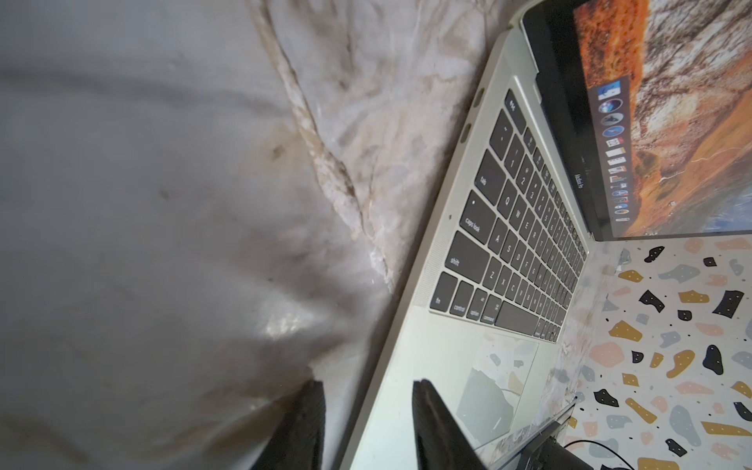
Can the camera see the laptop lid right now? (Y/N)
Y
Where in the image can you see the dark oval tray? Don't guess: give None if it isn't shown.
None
